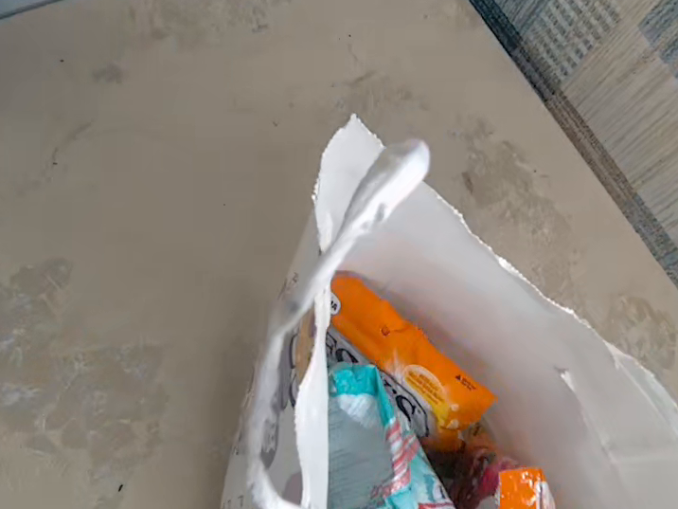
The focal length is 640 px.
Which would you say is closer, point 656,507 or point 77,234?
point 656,507

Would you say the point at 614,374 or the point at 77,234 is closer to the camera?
the point at 614,374

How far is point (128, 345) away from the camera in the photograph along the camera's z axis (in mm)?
451

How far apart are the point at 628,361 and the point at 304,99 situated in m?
0.386

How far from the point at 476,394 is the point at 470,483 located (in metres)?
0.042

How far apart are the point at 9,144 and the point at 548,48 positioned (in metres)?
0.523

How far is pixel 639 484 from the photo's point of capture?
26.3 centimetres

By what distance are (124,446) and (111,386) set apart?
0.128ft

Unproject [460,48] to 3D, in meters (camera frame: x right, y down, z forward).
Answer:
(0.126, -0.195, 0.653)

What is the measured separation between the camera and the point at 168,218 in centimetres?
49.4

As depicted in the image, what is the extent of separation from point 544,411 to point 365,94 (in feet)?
1.201

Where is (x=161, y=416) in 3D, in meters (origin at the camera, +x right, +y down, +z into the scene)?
(-0.118, 0.104, 0.439)

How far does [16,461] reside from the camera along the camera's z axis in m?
0.406

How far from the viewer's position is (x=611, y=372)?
0.863 feet

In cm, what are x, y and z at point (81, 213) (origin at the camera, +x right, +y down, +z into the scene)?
(-18.1, -2.6, 47.8)

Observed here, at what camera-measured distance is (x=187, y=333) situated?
46.5 centimetres

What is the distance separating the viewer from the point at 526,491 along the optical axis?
27.8 cm

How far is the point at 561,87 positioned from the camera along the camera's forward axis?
2.283ft

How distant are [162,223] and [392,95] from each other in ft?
0.798

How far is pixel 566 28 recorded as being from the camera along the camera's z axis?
2.166 feet
